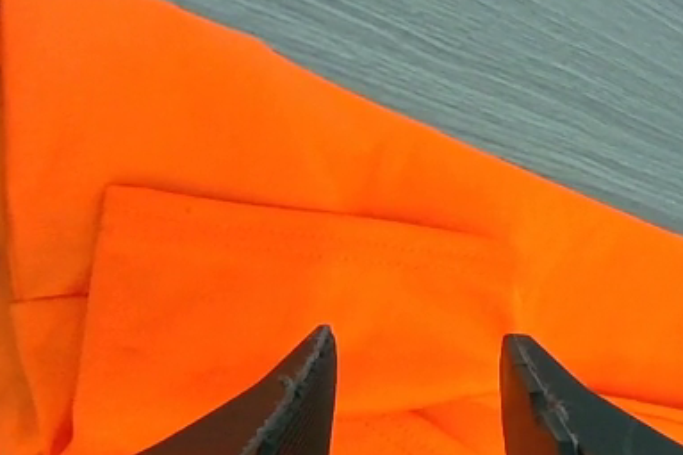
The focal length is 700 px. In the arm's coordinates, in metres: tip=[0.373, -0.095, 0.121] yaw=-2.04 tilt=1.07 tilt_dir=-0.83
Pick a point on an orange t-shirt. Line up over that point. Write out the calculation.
Orange t-shirt: at (181, 200)
Going straight down, the gripper lands at: (275, 336)
Gap right in the picture ≈ -0.030 m
Gap up in the picture ≈ 0.041 m
Picture right, in the arm's axes = (cos(yaw), sin(yaw)) = (cos(-2.04), sin(-2.04)) = (-0.452, -0.892)
Picture up, in the arm's axes = (-sin(yaw), cos(yaw)) = (0.892, -0.452)
Move = gap right × picture right + gap up × picture up = -0.030 × (-0.452, -0.892) + 0.041 × (0.892, -0.452) = (0.050, 0.008) m
New position = tip + move = (0.373, -0.095) + (0.050, 0.008) = (0.423, -0.087) m
Distance to move = √(0.050² + 0.008²) = 0.051 m
Lined up already (within 0.02 m)? 0.051 ≥ 0.02, so no
